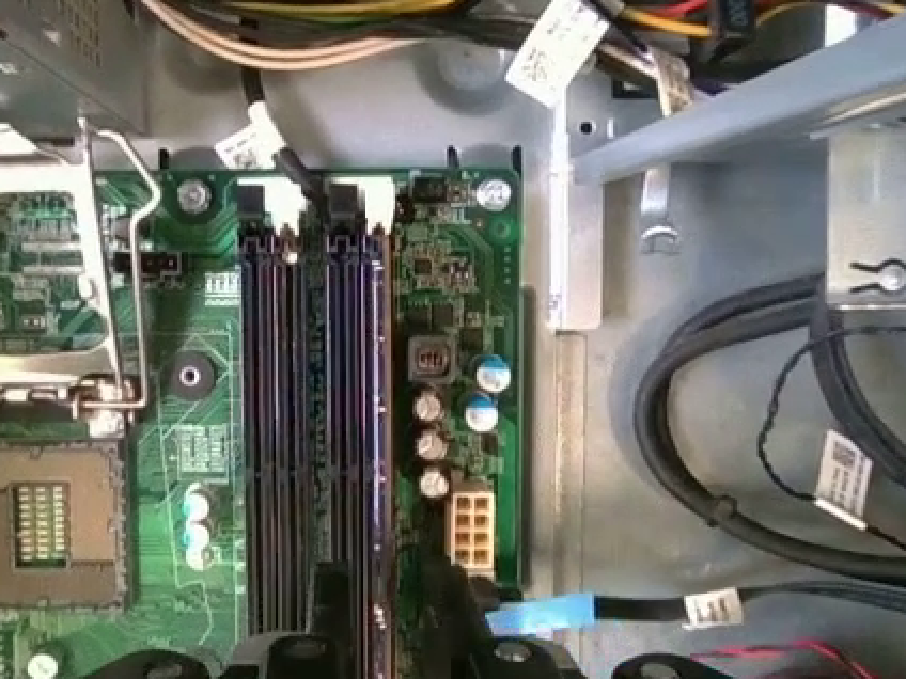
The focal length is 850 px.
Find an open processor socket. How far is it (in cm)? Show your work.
Position in the image: (43, 524)
Edge pixels: (42, 445), (42, 603)
Apparent size = 603 - 445 = 158 px
True size ≈ 4.0 cm
Depth = focal length × true size / apparent size = 850 × 4.0 / 158 = 21.5 cm
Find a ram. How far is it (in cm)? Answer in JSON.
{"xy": [357, 451], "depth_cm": 20.3}
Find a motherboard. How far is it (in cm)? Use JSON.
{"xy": [184, 451], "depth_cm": 20.9}
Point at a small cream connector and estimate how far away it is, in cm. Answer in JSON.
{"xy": [471, 532], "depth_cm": 19.9}
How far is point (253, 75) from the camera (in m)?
0.20
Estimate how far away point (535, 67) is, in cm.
17.9
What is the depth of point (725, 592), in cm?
20.8
